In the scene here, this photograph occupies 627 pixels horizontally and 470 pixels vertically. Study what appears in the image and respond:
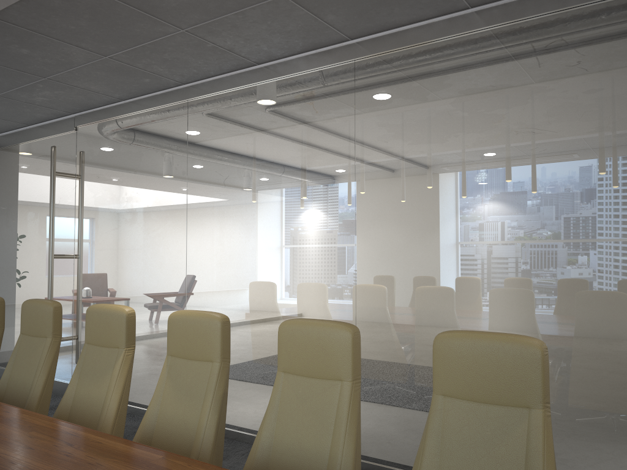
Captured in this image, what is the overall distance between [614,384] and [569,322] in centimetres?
44

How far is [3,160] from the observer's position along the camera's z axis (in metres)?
7.78

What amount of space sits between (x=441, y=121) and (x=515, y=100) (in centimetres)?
54

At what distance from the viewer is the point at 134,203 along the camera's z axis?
608 cm

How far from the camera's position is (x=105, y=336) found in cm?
339

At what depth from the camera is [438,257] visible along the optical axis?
4.04m

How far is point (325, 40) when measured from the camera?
14.7ft

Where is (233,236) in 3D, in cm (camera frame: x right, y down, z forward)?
(-77, 1, 521)

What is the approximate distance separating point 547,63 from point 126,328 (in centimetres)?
323

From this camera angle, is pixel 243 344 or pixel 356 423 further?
pixel 243 344

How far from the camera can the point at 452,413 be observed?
6.92 feet

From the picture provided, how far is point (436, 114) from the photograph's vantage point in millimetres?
4088

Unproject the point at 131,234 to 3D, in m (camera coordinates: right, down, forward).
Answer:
(-2.03, 0.00, 6.08)

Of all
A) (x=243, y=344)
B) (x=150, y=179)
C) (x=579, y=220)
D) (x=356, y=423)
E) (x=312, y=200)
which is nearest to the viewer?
(x=356, y=423)

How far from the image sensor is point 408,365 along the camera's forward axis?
13.6 feet

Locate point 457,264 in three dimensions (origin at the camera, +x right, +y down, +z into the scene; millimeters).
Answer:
(1050, 216, 3955)

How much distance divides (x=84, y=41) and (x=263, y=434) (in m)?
3.64

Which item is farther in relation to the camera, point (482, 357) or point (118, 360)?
point (118, 360)

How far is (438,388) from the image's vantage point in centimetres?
217

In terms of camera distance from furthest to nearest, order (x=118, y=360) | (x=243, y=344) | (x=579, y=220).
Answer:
(x=243, y=344), (x=579, y=220), (x=118, y=360)

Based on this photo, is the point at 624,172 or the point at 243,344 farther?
the point at 243,344

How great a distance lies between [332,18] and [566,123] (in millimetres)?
1836

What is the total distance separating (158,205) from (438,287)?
3244mm
